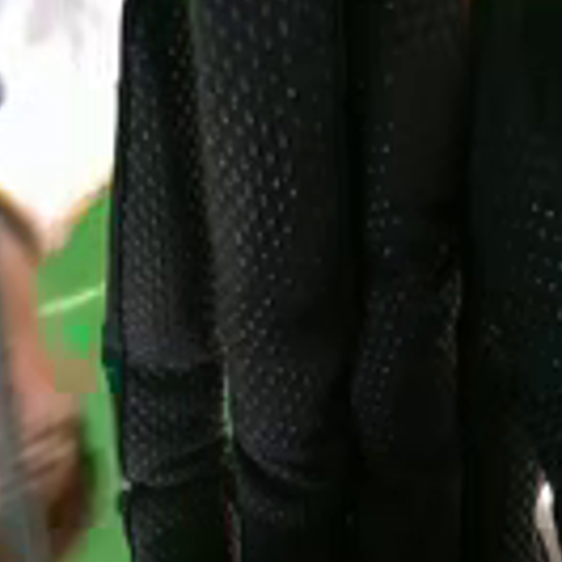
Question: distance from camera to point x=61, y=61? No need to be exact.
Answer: Approximately 67cm.

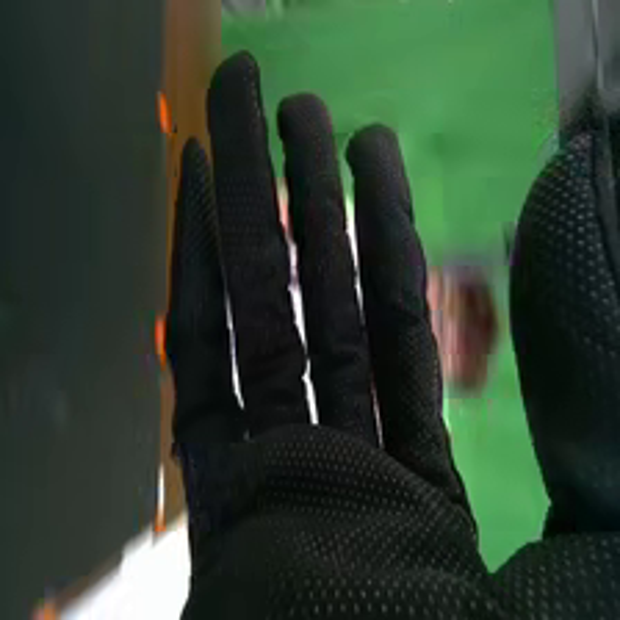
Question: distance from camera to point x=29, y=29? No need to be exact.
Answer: Approximately 22cm.

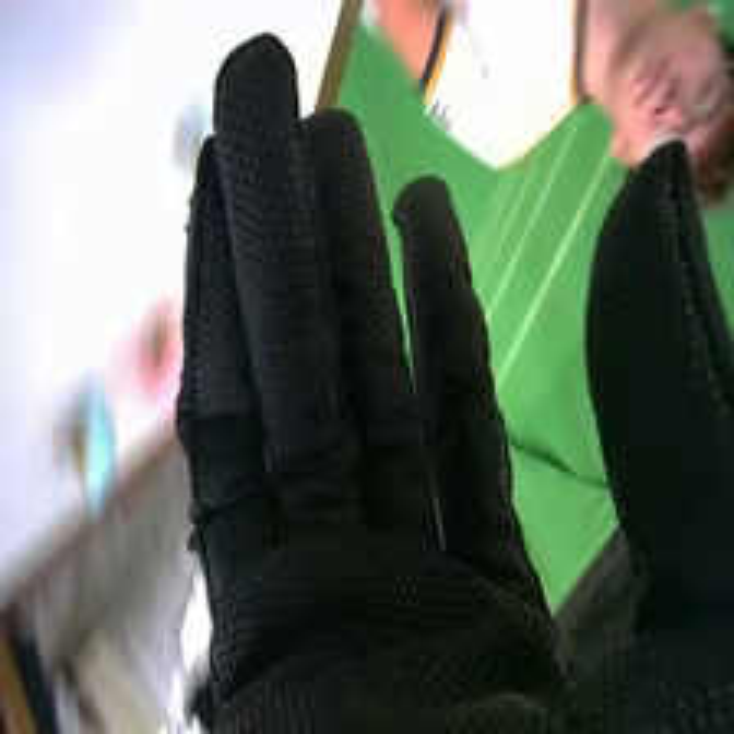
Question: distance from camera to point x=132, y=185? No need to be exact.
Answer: Approximately 21cm.

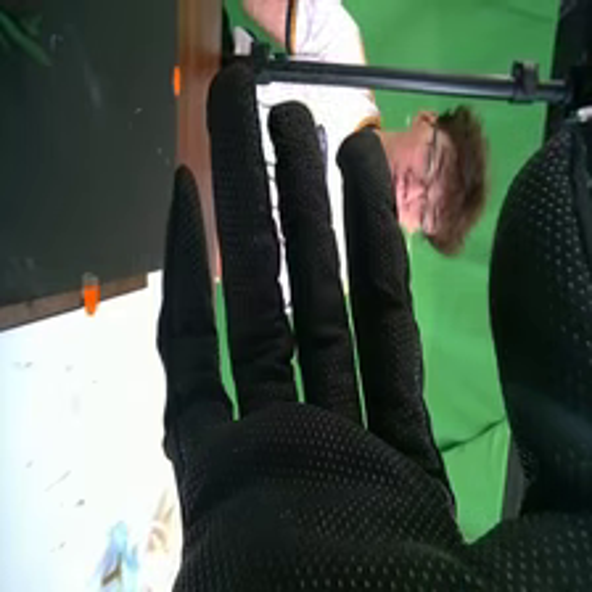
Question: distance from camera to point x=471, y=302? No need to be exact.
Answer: Approximately 112cm.

